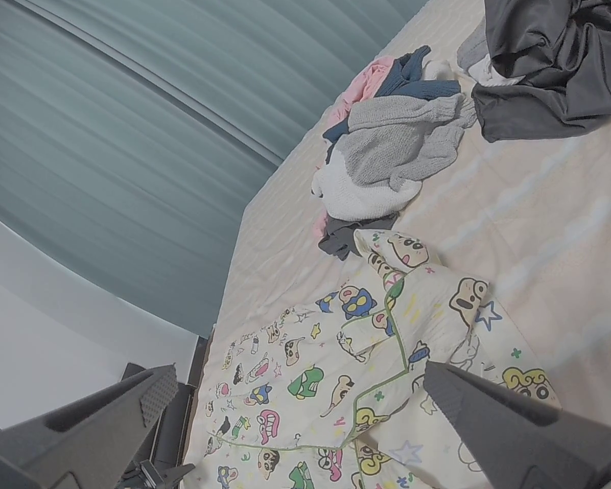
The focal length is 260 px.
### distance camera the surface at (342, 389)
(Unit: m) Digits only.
0.279

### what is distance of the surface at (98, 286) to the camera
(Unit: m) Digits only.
1.738

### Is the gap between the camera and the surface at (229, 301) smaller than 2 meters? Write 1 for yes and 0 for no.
1

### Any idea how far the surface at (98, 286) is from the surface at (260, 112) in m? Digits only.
1.808

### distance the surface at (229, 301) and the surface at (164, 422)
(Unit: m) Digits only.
1.405

